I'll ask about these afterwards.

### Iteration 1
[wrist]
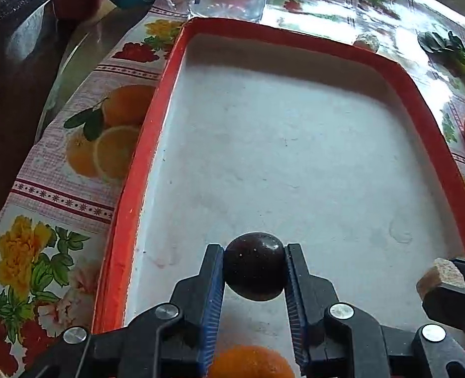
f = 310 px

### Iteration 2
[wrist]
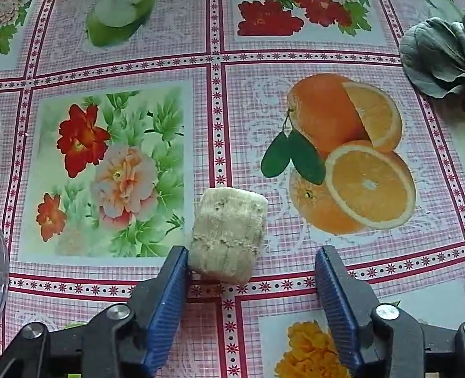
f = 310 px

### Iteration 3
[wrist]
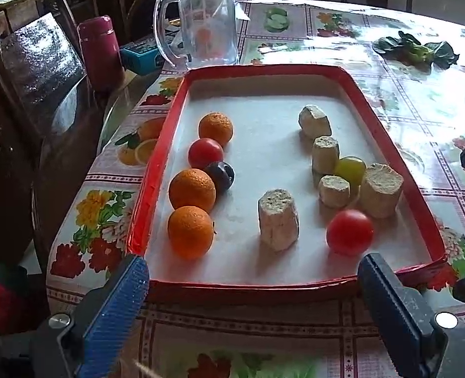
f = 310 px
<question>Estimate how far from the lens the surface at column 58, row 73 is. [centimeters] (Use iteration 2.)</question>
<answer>14.5</answer>
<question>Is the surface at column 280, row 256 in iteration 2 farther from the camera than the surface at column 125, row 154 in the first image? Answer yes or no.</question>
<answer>No</answer>
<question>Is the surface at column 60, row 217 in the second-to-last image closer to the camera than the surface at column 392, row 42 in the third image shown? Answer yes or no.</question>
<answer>Yes</answer>
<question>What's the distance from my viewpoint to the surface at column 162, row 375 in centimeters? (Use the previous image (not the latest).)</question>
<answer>10.1</answer>
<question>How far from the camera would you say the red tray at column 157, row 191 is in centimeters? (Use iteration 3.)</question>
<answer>22.2</answer>
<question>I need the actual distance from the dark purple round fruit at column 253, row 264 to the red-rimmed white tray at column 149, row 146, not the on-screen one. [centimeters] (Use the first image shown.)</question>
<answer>7.5</answer>
